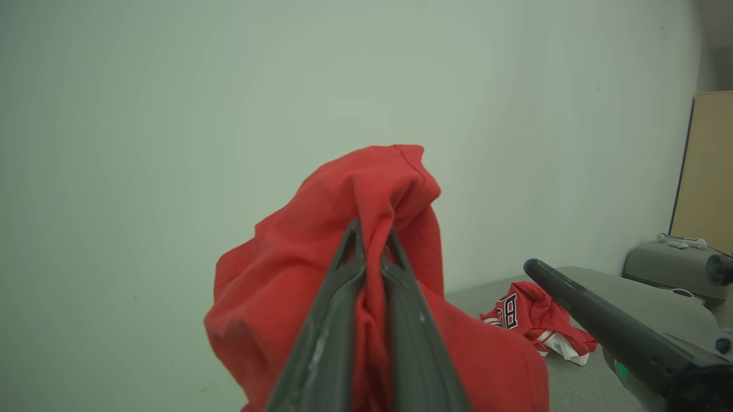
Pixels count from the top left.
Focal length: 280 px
Need depth of pixel column 229, row 223 from the camera. Measure in centimetres. A rough figure will do.
50 centimeters.
How far back from the lens is pixel column 309, row 109? Measure in centimetres. A rough figure will do.
52 centimeters.
Report the depth value at pixel column 285, row 129. Measure in centimetres. A rough figure will do.
51 centimeters.
How much further away from here is pixel column 458, row 110 than pixel column 83, row 264? Measure in centimetres. A rough figure will do.
30 centimeters.
Check whether the distance from the camera to pixel column 138, row 383 is below 110 centimeters. True or false?
True.
the depth at pixel column 204, row 193? Measure in centimetres. A rough figure will do.
47 centimeters.
